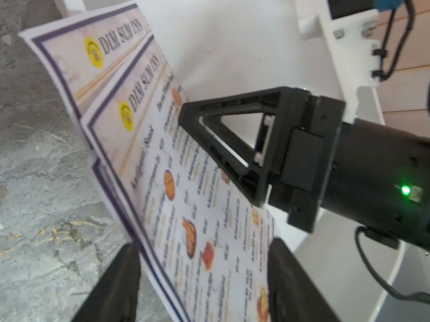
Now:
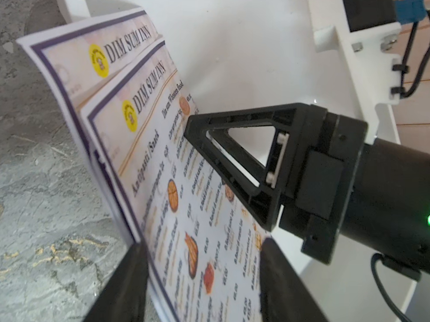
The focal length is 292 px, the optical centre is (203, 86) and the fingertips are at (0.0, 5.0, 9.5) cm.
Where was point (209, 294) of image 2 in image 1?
[209, 270]
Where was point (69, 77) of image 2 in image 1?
[67, 67]
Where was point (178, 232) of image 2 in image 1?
[176, 218]
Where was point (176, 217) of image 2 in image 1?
[174, 205]
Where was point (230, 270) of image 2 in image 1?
[231, 246]
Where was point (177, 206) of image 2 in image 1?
[174, 194]
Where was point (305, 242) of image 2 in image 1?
[290, 215]
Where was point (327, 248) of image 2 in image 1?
[310, 218]
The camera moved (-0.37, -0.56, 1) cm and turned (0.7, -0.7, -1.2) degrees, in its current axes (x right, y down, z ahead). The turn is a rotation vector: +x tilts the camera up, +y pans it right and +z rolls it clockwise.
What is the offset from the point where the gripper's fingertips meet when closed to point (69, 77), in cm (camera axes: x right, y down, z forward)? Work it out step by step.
In image 1: (67, 67)
Lens distortion: small
Corrected for the turn = (67, 67) rotated by (-0.7, 0.7, 1.2) degrees = (72, 68)
Disparity in y = 68 - 77 = -9 px, too small to triangulate
Estimated depth: about 9.3 cm
Right of the camera = (x - centre x) * depth / focal length = (69 - 203) * 9.3 / 292 = -4.3 cm
Down from the camera = (y - centre y) * depth / focal length = (77 - 86) * 9.3 / 292 = -0.3 cm
Offset = (right, down, depth) - fingertips = (-4.3, -0.3, 9.3) - (0.0, 5.0, 9.5) = (-4.3, -5.3, -0.2) cm
Would closing now pinch that exact spot? no
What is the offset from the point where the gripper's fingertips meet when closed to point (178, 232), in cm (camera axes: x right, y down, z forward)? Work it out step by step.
In image 1: (176, 218)
Lens distortion: small, but non-square pixels can throw off triangulation
Estimated depth: about 13.0 cm
Right of the camera: about -1.1 cm
Down from the camera: about 6.1 cm
Offset = (right, down, depth) - fingertips = (-1.1, 6.1, 13.0) - (0.0, 5.0, 9.5) = (-1.1, 1.1, 3.5) cm
Would closing now pinch that exact spot? no
